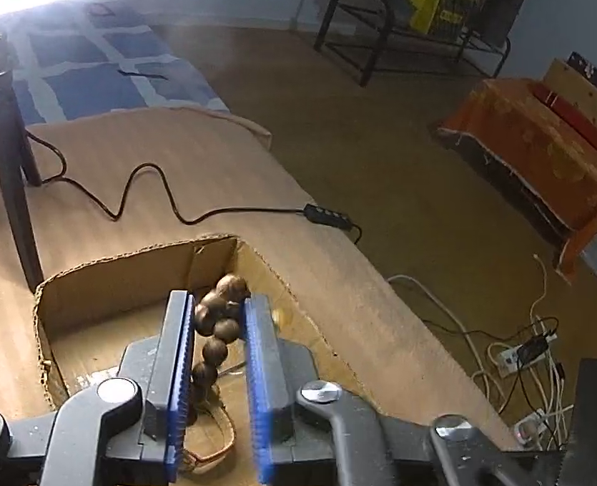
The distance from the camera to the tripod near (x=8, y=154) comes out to 254 millimetres.
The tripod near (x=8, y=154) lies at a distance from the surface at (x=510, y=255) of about 1338 millimetres.
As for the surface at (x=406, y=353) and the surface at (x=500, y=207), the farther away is the surface at (x=500, y=207).
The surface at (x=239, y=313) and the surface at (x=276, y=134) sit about 1211 millimetres from each other.
